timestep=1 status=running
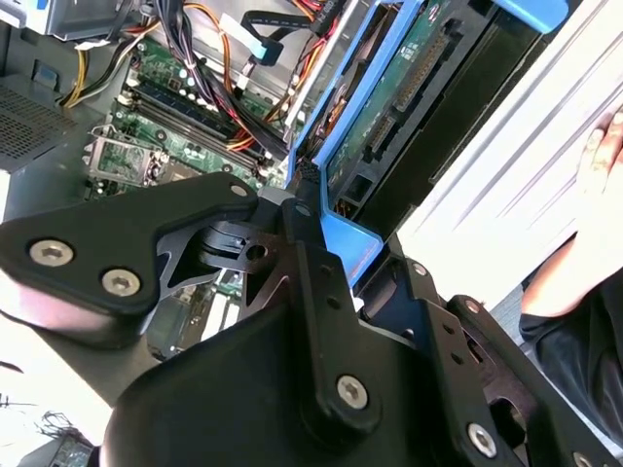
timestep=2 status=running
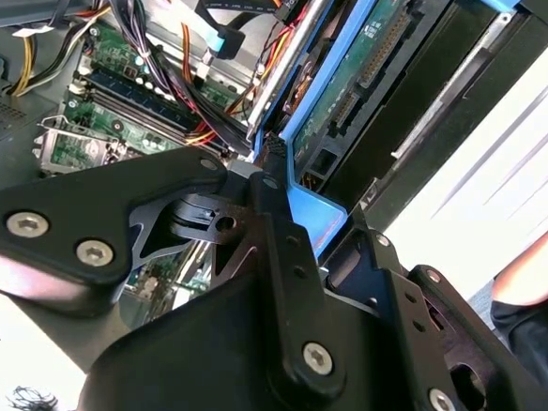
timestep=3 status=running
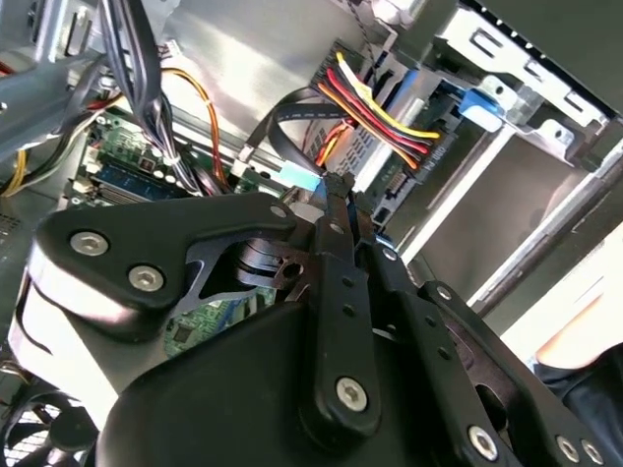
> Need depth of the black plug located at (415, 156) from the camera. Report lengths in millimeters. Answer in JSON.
{"value_mm": 162}
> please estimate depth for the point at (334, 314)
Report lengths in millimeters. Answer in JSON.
{"value_mm": 80}
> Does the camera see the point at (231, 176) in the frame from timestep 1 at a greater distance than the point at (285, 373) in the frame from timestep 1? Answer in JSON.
{"value": true}
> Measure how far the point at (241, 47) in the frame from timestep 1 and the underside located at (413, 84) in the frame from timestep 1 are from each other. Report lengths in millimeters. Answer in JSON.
{"value_mm": 305}
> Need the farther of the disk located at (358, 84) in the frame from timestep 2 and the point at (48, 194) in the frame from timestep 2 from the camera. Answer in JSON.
{"value": "disk located at (358, 84) in the frame from timestep 2"}
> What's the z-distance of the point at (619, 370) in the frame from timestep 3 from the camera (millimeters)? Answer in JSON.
{"value_mm": 528}
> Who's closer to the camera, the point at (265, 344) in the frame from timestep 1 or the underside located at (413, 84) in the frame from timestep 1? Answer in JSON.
{"value": "point at (265, 344) in the frame from timestep 1"}
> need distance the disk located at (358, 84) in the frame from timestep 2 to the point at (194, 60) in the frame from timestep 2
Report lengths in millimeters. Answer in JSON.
{"value_mm": 252}
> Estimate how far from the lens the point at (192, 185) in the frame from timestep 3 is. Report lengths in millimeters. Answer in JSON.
{"value_mm": 253}
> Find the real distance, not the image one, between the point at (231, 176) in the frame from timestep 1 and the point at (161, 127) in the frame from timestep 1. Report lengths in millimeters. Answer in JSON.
{"value_mm": 325}
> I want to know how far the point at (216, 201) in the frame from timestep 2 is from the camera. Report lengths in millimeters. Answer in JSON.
{"value_mm": 104}
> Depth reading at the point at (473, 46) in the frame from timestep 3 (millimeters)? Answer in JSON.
{"value_mm": 133}
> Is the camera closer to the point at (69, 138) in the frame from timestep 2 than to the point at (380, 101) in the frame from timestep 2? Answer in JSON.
{"value": false}
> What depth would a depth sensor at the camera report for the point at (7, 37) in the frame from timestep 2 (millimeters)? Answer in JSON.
{"value_mm": 329}
